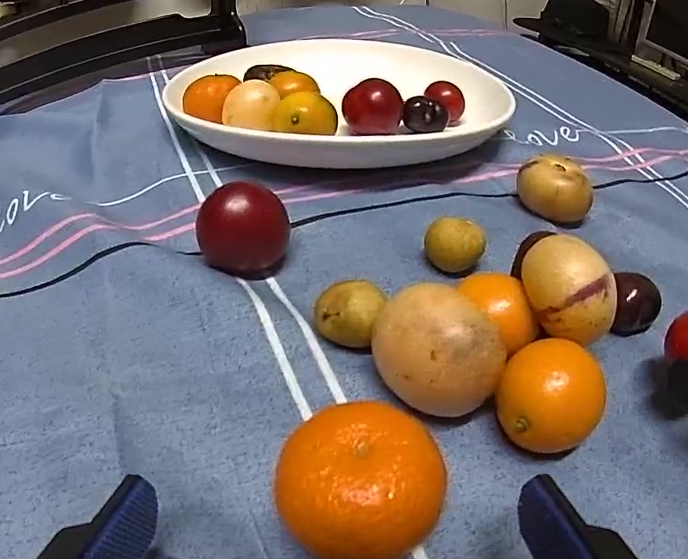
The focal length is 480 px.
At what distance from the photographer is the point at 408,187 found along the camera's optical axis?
0.272 metres

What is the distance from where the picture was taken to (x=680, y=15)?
1079 mm

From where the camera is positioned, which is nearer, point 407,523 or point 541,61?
point 407,523

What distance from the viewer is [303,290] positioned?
0.209 meters

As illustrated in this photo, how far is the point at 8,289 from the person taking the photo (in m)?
0.198

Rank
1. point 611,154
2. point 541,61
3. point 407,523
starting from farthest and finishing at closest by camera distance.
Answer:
1. point 541,61
2. point 611,154
3. point 407,523

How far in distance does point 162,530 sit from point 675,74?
1.393m

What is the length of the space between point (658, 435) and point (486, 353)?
0.088m

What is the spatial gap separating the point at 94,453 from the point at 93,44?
451 mm

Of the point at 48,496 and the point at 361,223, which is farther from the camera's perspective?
the point at 361,223

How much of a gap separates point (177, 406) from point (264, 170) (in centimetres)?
16.8

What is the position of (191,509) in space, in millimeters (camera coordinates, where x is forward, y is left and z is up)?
(124, 45, -66)

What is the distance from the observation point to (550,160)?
252mm

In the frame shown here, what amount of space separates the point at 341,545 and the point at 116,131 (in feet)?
1.093

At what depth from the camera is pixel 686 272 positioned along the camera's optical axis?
0.744 ft

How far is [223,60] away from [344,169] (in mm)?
189

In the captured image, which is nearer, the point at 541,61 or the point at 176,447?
the point at 176,447

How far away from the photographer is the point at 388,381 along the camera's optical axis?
0.505ft

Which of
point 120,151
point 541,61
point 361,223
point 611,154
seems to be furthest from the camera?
point 541,61

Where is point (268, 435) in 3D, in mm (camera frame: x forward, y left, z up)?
(149, 25, -51)

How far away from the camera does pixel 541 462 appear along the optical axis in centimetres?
14.3

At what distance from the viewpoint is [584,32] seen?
3.571ft

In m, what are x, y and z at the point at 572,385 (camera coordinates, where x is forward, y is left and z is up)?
(0.132, -0.070, -0.030)
